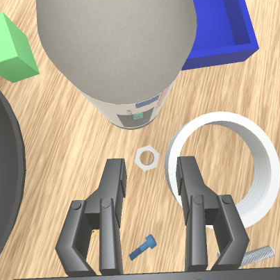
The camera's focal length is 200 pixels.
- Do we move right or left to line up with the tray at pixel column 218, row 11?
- Right
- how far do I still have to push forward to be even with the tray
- 144mm
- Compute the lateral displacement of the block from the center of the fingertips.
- Left by 109mm
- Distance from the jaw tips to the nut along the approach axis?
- 21mm
